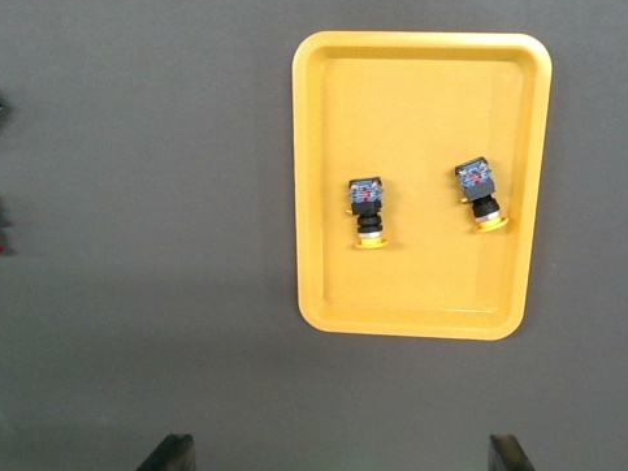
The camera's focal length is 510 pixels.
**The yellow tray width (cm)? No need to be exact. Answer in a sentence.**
In reality, the yellow tray is 26 cm wide.

